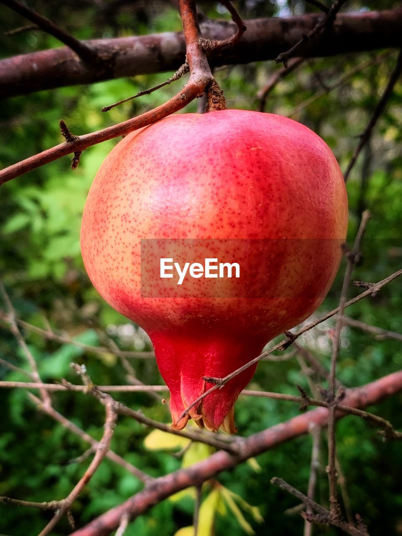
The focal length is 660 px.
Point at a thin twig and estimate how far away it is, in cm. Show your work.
Location: (334, 361)
Edge pixels: (331, 513), (366, 210)
Size in pixels = √((366 − 331)² + (513 − 210)²) = 305 px
Physical size ≈ 9.6 cm
Distance from the camera = focal length × physical size ÷ size in pixels = 660 × 9.6 ÷ 305 = 20.8 cm
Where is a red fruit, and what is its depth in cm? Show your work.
Location: (215, 206)
Edge pixels: (174, 426), (244, 112)
Size in pixels = √((244 − 174)² + (426 − 112)²) = 322 px
Physical size ≈ 9.3 cm
Distance from the camera = focal length × physical size ÷ size in pixels = 660 × 9.3 ÷ 322 = 19.1 cm
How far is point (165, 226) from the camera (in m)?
0.18
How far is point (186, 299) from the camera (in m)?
0.19
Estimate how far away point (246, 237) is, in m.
0.18
